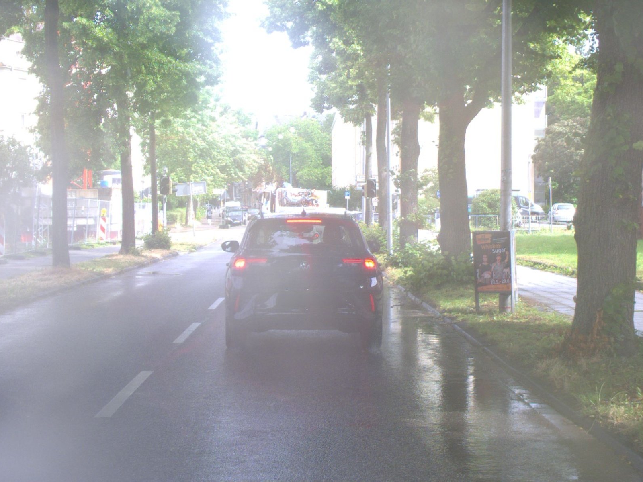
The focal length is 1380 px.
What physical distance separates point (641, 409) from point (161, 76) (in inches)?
1374

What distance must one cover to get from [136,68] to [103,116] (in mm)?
2297

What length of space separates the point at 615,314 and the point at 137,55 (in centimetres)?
3173

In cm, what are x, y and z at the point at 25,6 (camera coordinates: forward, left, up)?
(2984, 644, 507)

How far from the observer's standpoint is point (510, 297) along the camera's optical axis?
779 inches

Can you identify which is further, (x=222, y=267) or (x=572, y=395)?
(x=222, y=267)

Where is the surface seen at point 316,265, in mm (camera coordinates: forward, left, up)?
(14709, 57, -263)

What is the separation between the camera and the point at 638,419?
9.74 metres

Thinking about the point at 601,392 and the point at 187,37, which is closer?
the point at 601,392

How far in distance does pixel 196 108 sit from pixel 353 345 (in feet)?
107

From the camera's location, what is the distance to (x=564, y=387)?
1174 cm

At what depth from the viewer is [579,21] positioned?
23.6 meters

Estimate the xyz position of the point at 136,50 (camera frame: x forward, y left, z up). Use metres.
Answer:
(42.49, 5.71, 5.84)

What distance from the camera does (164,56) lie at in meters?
43.8

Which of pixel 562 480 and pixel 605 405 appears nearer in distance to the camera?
pixel 562 480

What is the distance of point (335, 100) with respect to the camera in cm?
6215

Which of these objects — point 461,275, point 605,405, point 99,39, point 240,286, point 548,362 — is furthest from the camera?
point 99,39

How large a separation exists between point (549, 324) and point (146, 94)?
84.3 feet

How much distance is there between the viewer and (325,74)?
5887 cm

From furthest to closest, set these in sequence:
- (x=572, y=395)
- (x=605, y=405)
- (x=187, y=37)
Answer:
(x=187, y=37), (x=572, y=395), (x=605, y=405)

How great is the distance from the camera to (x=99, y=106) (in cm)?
4375

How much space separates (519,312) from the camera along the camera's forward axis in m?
19.9

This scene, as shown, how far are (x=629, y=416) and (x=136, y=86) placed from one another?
3388 cm
